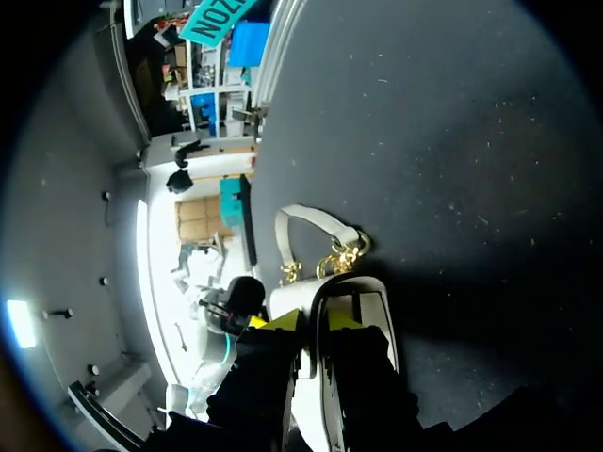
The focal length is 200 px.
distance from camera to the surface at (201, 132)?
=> Depth: 2.931 m.
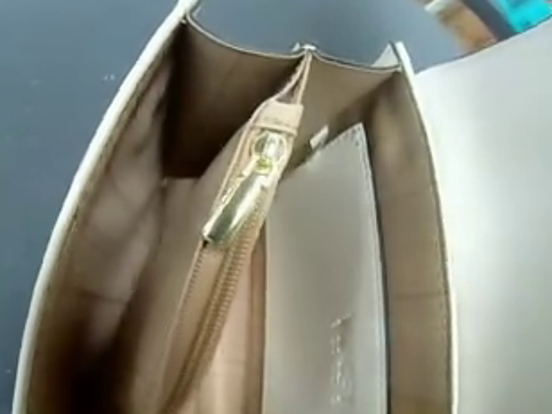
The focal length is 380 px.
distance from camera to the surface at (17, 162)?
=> Depth: 0.166 m.
